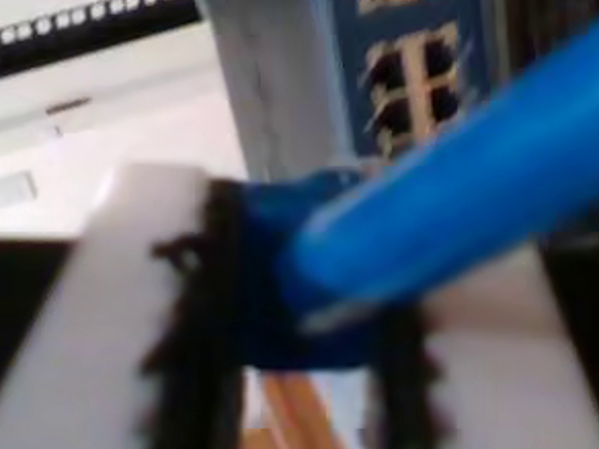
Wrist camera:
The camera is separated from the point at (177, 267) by 0.087 meters.
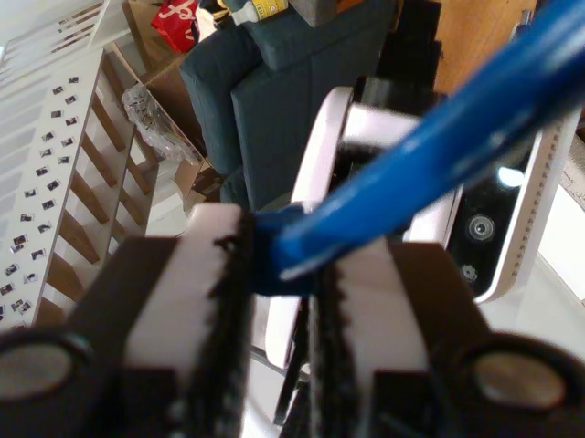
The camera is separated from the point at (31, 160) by 2.929 meters.
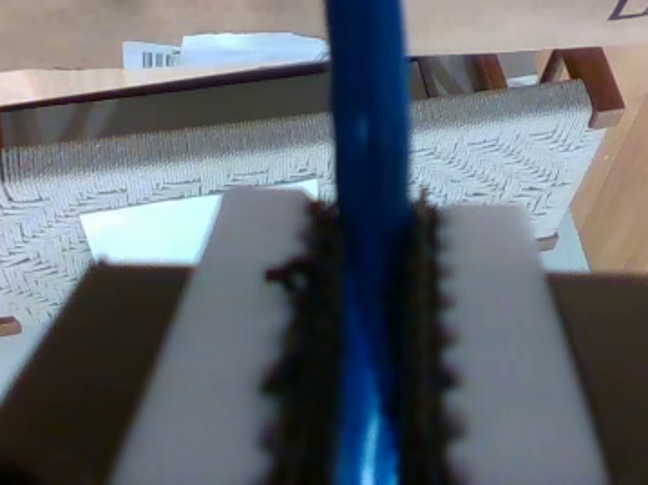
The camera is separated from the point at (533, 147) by 1.320 meters.
